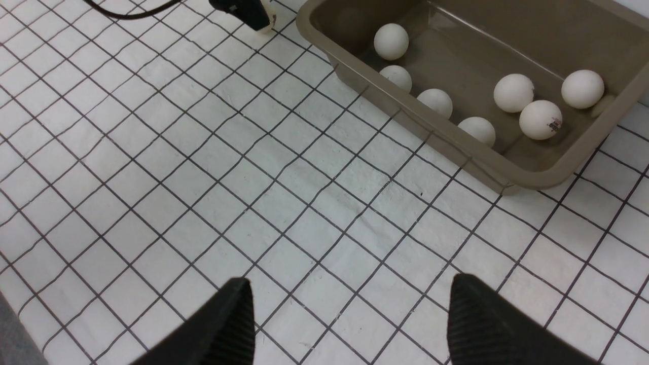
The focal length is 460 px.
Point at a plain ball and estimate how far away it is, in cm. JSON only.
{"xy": [391, 41], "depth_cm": 52.2}
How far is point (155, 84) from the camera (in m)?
0.554
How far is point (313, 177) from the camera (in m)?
0.484
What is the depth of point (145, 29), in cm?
59.6
